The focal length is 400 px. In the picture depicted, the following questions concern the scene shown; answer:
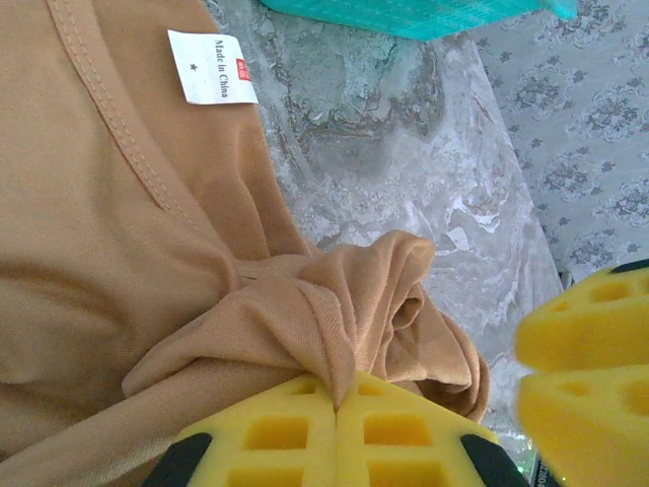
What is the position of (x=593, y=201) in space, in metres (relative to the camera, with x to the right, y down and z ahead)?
(0.335, -0.054, 0.500)

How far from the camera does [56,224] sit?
0.347 feet

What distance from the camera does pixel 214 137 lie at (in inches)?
5.88

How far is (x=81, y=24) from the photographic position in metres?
0.128

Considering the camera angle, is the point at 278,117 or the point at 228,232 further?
the point at 278,117

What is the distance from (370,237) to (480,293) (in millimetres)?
144

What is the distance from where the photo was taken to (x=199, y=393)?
0.297 feet

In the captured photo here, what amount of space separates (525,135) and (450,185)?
25.8 centimetres

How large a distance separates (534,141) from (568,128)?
39mm

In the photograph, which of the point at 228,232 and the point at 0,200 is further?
the point at 228,232

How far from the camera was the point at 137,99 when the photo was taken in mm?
137

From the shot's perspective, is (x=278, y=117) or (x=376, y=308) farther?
(x=278, y=117)

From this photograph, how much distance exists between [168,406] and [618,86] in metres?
0.538

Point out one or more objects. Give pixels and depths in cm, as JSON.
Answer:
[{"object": "white tag", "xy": [214, 67], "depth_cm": 15.0}, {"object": "shirt", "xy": [121, 254], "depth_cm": 11.5}]

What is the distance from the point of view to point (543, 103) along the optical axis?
1.576 feet

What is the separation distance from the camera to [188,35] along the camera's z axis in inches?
5.75

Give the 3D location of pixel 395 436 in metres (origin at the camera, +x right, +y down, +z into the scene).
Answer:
(0.012, 0.035, 0.071)

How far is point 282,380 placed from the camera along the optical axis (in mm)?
89
